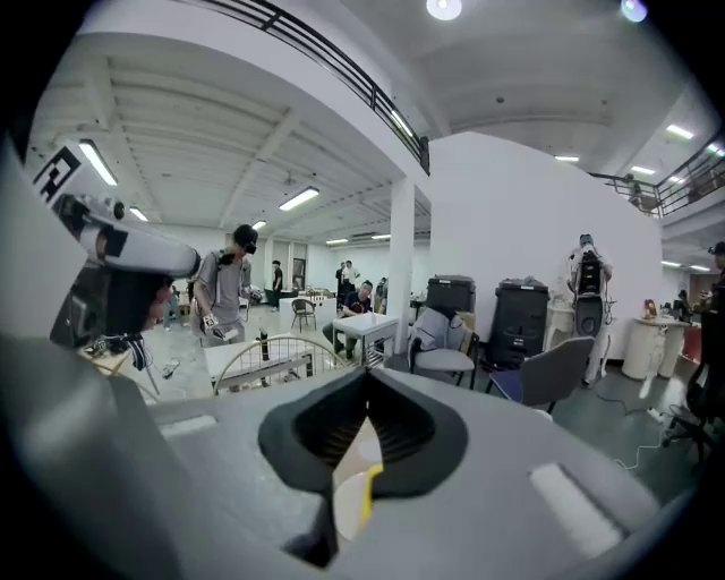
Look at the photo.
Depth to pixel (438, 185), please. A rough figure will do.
I'd estimate 252 centimeters.
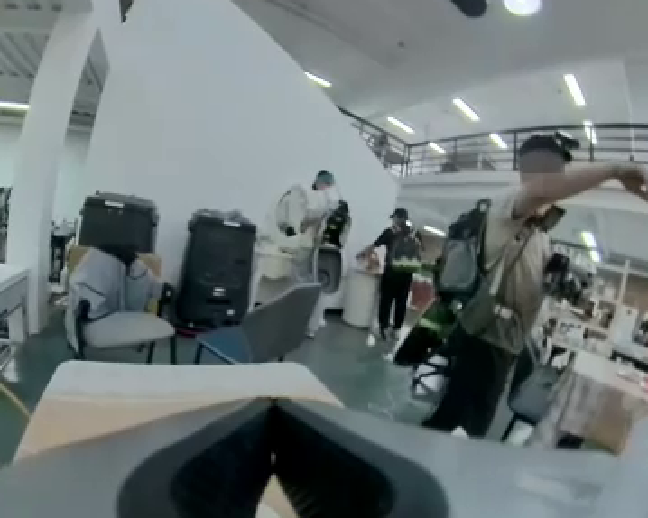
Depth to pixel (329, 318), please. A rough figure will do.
I'd estimate 362 centimeters.
